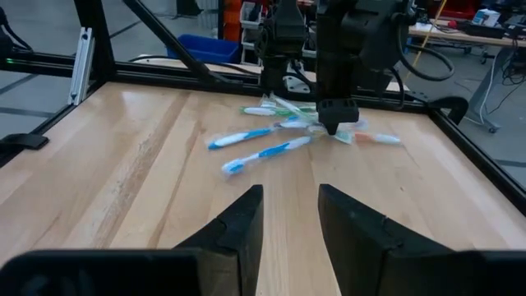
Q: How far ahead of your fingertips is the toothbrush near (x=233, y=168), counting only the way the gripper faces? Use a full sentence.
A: Counting only the direction the gripper points, the toothbrush near (x=233, y=168) is ahead of the jaw tips by 25.8 centimeters.
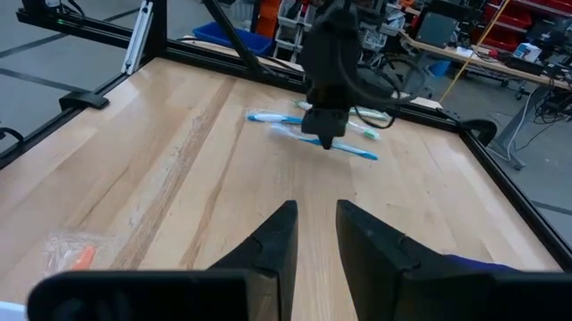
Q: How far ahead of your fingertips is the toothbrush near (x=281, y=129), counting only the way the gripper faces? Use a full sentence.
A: Counting only the direction the gripper points, the toothbrush near (x=281, y=129) is ahead of the jaw tips by 40.5 centimeters.
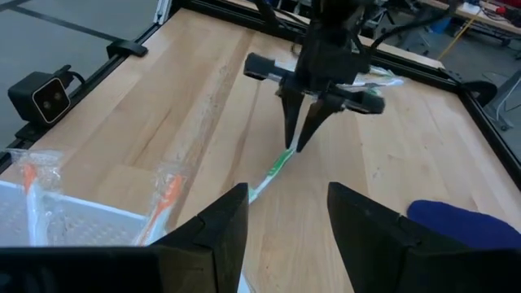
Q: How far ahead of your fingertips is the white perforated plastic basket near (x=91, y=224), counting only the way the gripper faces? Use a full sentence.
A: Counting only the direction the gripper points, the white perforated plastic basket near (x=91, y=224) is ahead of the jaw tips by 6.6 centimeters.
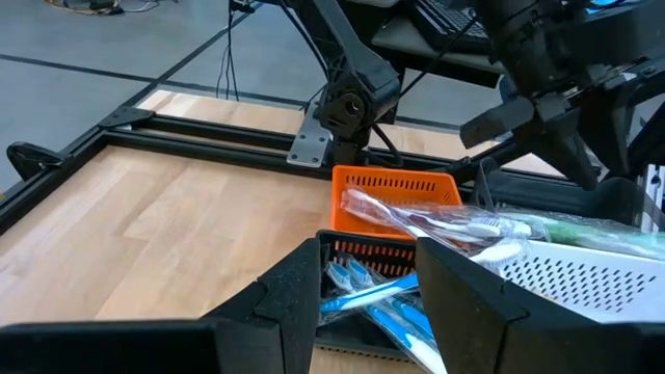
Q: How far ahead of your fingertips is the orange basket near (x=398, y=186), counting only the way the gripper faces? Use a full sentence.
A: Counting only the direction the gripper points, the orange basket near (x=398, y=186) is ahead of the jaw tips by 31.0 centimeters.
